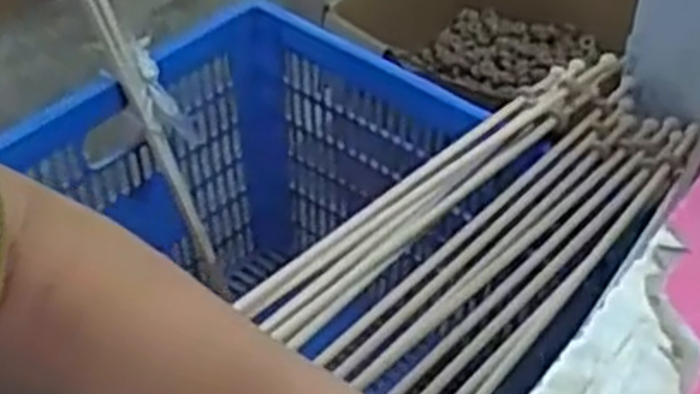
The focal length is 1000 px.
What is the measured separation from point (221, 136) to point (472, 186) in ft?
1.29

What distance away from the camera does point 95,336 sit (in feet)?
1.25

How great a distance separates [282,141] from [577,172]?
0.45 m

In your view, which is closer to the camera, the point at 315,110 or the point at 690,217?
the point at 690,217

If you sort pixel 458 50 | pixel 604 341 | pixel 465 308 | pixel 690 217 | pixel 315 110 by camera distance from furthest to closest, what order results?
pixel 458 50, pixel 315 110, pixel 465 308, pixel 690 217, pixel 604 341

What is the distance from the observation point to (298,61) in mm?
1215

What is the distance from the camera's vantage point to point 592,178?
0.99 m

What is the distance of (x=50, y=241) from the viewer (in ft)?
1.29

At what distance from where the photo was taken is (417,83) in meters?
1.10

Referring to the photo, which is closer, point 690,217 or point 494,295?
point 690,217

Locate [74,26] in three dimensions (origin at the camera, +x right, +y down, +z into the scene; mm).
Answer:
(-504, -312, 1888)

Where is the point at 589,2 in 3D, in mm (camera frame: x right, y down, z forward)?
(352, -285, 1467)

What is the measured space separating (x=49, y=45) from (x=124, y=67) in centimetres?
86.9

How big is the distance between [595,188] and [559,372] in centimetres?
49.3

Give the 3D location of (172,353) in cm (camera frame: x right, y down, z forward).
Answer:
(-6.6, 5.8, 37.4)

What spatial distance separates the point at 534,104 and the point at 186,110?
40.8 cm

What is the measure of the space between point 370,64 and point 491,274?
32.4 cm

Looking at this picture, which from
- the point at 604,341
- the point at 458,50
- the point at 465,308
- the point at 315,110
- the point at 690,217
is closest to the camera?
the point at 604,341

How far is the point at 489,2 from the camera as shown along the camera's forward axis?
5.250 ft

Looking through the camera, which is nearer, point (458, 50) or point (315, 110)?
point (315, 110)

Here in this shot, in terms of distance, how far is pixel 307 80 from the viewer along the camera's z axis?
1.23 metres

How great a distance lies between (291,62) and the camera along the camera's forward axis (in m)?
1.23

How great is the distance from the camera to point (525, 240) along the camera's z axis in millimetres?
956
